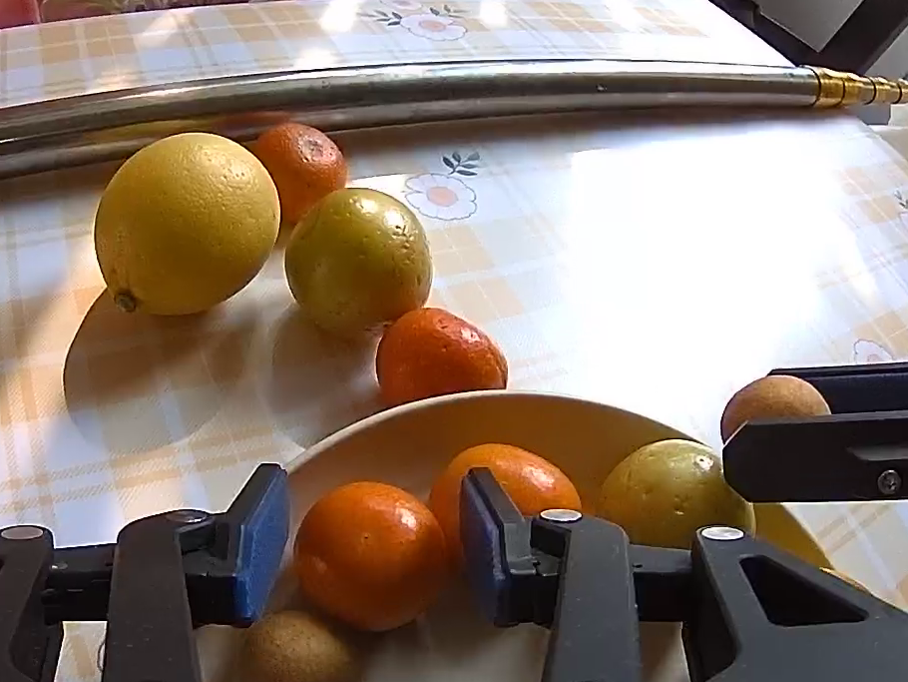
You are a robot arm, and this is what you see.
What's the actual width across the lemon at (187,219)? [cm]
That'd be about 5.6 cm.
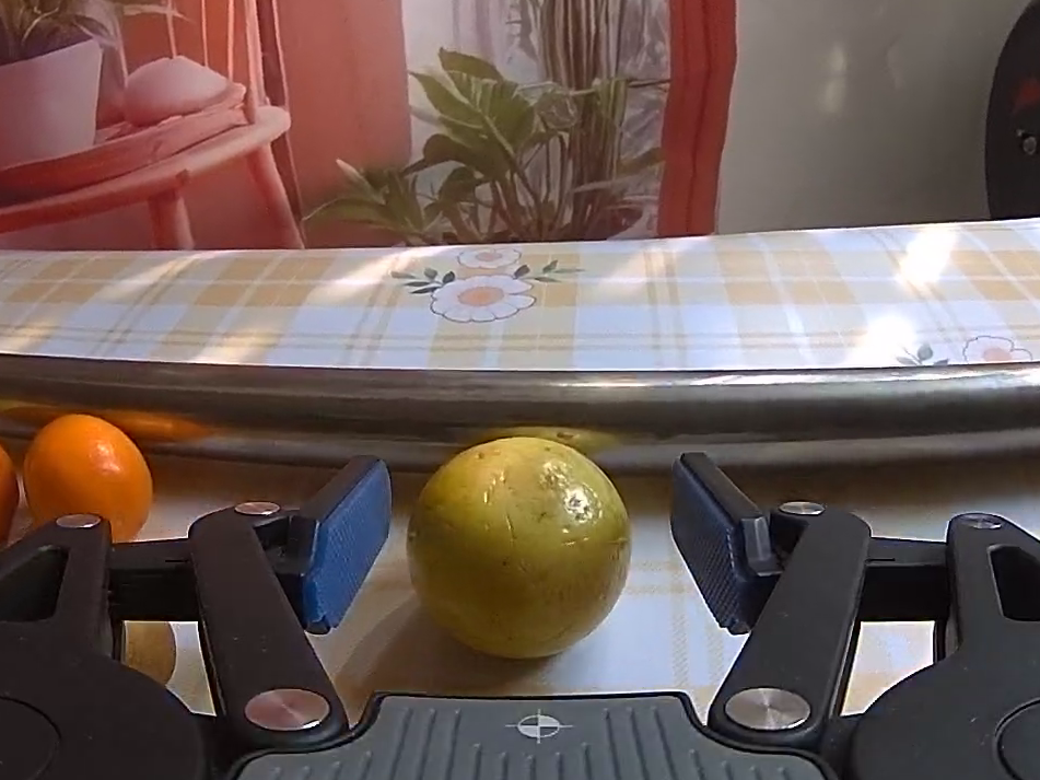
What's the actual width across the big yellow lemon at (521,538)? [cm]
That'd be about 4.5 cm.
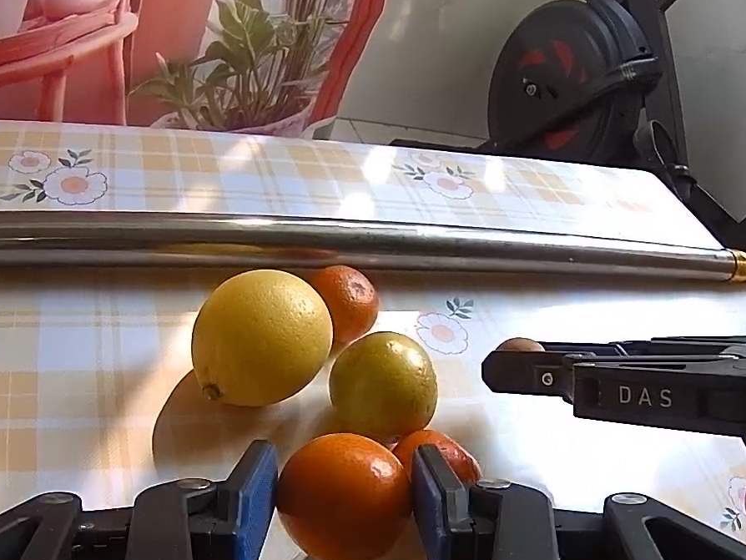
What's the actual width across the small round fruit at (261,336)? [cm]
That'd be about 5.6 cm.
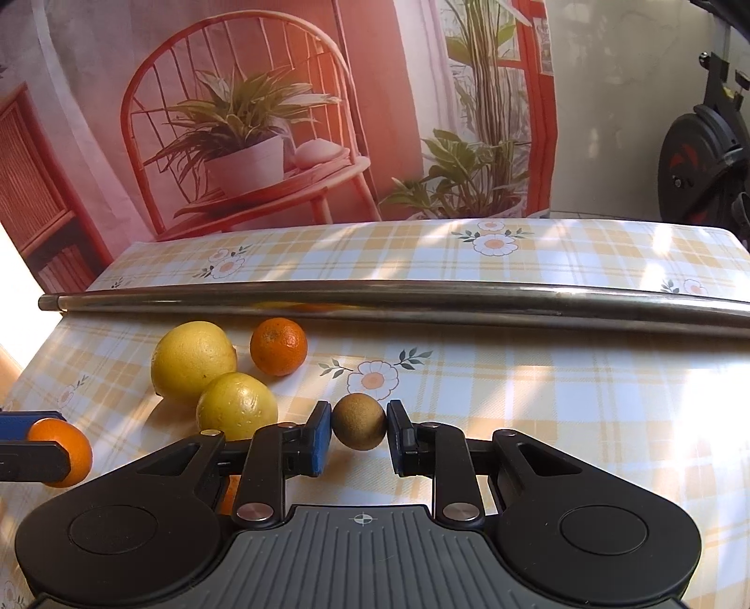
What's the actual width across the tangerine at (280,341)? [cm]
That'd be about 3.7 cm.
